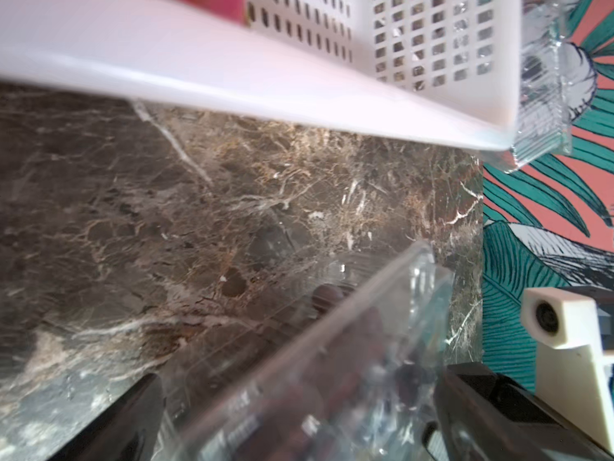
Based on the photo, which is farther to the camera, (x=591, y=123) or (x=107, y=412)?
(x=591, y=123)

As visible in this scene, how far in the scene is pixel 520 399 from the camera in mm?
181

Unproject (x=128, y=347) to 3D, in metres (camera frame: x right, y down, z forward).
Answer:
(-0.084, 0.051, 0.127)

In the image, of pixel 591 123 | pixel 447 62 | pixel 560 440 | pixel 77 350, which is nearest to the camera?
pixel 77 350

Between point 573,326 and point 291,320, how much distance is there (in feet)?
0.535

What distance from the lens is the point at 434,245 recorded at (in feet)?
1.210

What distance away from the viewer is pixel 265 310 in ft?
0.597

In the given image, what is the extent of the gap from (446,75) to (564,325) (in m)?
0.167

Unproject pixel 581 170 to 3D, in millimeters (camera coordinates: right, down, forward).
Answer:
(454, -93, 479)

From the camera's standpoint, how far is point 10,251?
0.098 metres

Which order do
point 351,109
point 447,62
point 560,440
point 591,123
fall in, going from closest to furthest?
point 351,109 < point 560,440 < point 447,62 < point 591,123

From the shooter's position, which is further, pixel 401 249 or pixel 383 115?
pixel 401 249

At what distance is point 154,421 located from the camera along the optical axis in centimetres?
9.0

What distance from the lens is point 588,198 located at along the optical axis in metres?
0.476

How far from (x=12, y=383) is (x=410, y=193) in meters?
0.328

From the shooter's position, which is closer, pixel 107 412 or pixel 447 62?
pixel 107 412

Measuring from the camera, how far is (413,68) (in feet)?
0.712

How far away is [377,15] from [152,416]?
27.9 centimetres

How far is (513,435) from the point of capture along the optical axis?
0.222 ft

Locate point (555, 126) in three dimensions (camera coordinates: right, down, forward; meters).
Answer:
(0.252, -0.099, 0.292)

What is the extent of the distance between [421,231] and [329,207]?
6.67 inches

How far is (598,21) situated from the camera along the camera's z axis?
1.480ft

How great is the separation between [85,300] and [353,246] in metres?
0.189
